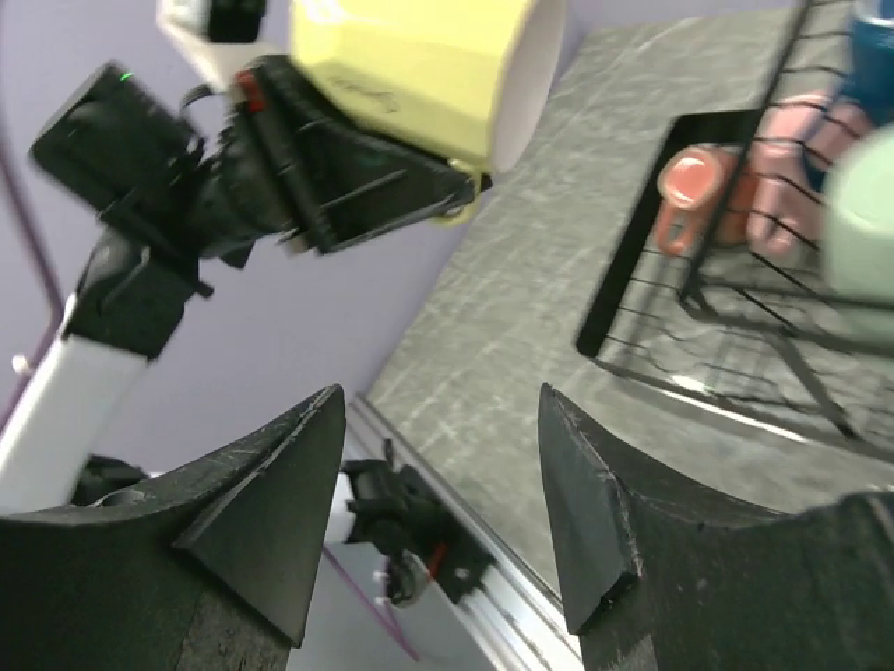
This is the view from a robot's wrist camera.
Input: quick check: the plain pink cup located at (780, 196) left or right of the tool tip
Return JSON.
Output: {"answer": "right"}
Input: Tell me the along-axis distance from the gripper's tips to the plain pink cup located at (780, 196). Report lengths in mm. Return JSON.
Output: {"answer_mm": 292}
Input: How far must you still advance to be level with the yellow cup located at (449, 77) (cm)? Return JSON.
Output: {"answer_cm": 14.5}
